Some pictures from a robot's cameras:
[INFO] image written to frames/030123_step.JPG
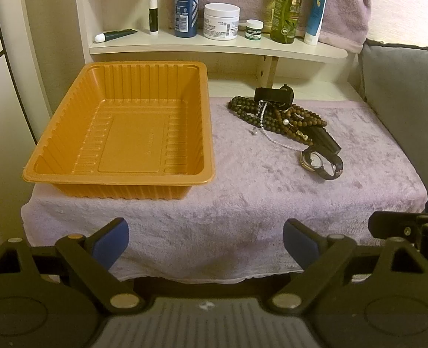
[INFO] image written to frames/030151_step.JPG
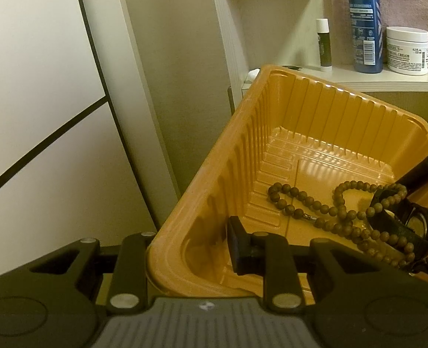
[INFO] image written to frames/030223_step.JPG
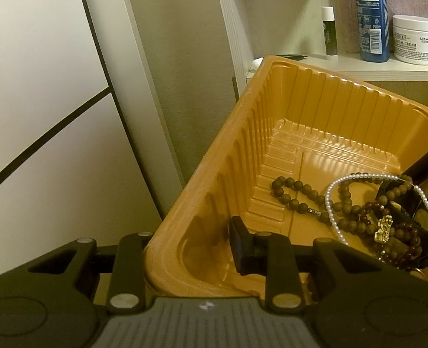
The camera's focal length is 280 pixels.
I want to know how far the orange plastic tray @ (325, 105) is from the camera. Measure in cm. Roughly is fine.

28

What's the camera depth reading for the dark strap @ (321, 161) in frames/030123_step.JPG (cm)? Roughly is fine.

40

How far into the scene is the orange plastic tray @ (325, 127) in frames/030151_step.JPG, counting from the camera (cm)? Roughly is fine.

30

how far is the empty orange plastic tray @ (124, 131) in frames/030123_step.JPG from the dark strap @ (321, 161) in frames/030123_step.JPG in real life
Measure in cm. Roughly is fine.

31

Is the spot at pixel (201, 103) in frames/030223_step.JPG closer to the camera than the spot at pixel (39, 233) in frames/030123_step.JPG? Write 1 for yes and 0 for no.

0

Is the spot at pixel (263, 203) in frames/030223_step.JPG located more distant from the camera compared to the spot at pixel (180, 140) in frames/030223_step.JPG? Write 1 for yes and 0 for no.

0

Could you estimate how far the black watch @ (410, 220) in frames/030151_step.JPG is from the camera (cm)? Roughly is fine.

18

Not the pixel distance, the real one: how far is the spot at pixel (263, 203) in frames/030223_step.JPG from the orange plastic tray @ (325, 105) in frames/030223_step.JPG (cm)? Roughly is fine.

15

